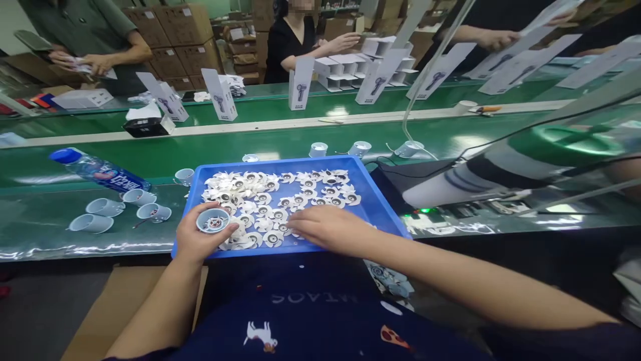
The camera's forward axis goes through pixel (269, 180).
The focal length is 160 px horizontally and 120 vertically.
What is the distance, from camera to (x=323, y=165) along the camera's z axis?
1.560 ft

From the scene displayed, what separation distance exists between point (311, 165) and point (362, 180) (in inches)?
5.86

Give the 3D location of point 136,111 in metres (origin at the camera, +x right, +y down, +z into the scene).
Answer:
(-0.562, -0.390, 0.666)

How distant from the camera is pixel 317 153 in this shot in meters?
0.529

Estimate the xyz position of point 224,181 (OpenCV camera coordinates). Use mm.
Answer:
(-124, 1, 437)

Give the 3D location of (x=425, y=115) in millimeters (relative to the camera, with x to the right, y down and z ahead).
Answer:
(702, -395, 708)

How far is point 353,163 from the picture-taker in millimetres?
429

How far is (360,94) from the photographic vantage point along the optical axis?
0.766m

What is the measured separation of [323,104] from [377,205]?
1173 mm

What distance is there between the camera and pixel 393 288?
81.3cm

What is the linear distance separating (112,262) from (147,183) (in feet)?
6.876

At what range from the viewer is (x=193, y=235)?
243mm

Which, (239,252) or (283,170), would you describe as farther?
(283,170)

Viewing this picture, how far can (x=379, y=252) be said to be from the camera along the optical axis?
7.67 inches

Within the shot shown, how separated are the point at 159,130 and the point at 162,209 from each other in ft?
1.681

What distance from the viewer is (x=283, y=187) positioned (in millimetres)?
455

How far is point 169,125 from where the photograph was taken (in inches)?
28.05

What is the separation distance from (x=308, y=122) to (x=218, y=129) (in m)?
0.405

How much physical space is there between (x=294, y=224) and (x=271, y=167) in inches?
10.76
